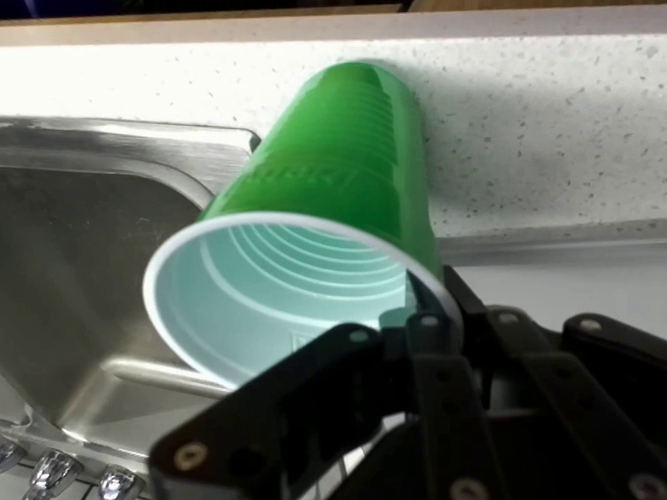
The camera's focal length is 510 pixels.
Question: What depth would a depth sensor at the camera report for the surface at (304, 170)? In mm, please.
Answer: about 142 mm

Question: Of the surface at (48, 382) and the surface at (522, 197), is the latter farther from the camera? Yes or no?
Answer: no

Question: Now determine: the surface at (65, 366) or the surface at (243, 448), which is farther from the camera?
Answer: the surface at (65, 366)

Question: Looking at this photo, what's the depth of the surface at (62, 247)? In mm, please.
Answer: about 599 mm

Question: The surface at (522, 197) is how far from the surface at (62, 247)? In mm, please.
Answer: about 544 mm

